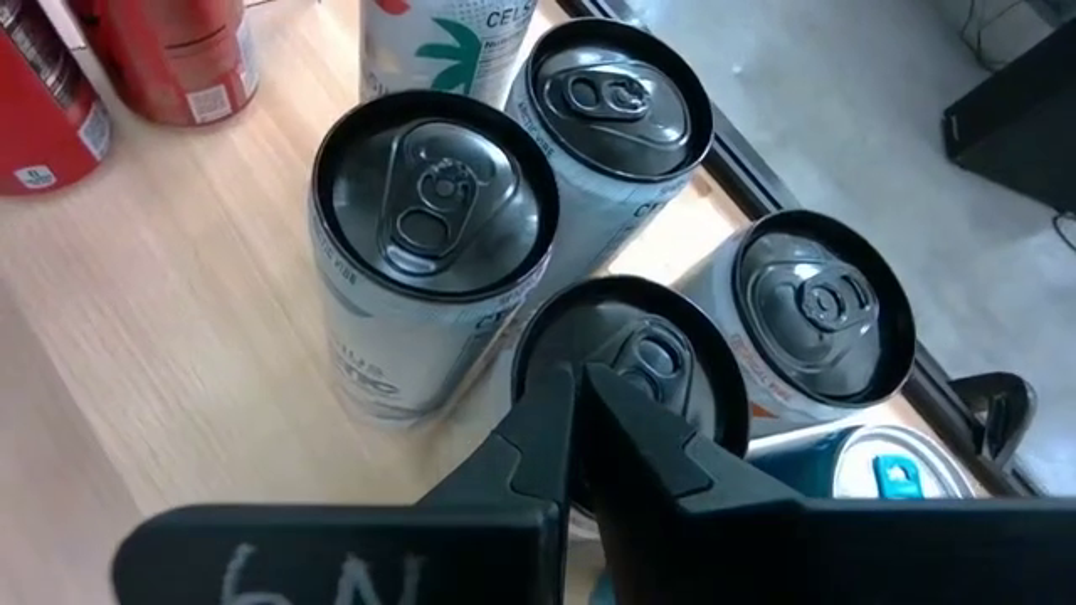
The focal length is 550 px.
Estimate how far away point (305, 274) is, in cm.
26.1
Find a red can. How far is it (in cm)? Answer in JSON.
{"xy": [174, 44], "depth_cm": 22.0}
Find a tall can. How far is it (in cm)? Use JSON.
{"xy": [434, 202], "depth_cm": 12.0}
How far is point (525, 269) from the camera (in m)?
0.118
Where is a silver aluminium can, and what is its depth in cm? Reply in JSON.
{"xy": [607, 99], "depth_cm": 14.5}
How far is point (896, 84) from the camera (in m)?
2.050
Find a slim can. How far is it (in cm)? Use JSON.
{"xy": [443, 44], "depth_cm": 16.7}
